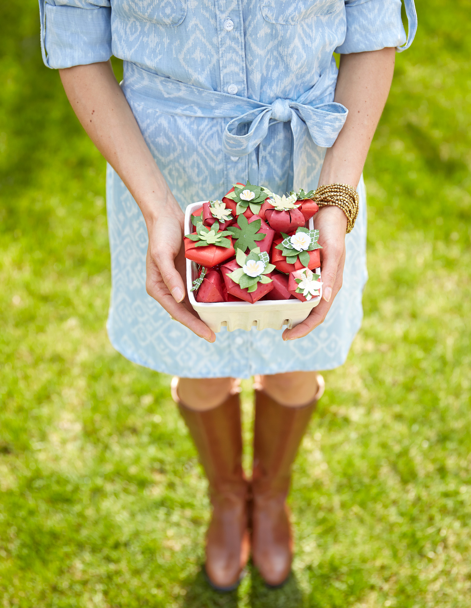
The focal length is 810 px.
### The point at 359,28 and the paper strawberry at pixel 248,275: distance in centimetres? No need to be exact. Write numbers in words.
Thirty-seven centimetres.

### The gold beaded bracelet at pixel 340,200 and the brown leather riding boot at pixel 275,482: distance in centimetres? No need to be exact. Write numbers in words.
Fifty-nine centimetres.

### The point at 446,272 and the white ceramic berry basket at pixel 246,309: distance in centimetres? No need to be exact. Write numbers in words.
One hundred ten centimetres.

### The point at 203,47 and the point at 34,467: distance in centimetres? No need to be exact. Write numbers in words.
Eighty-nine centimetres.

### For this image, is the brown leather riding boot at pixel 275,482 less than 85 centimetres away from the camera?
No.

### Camera distance of the point at 446,272 in centimetres? No need to be exact. Write numbers in words.
One hundred ninety-two centimetres.

### Camera-to-white ceramic berry basket range in centimetres? No need to be exact. Write numbers in words.
Ninety-four centimetres.

### depth check: the point at 203,47 vs the point at 34,467, which is farther
The point at 34,467.

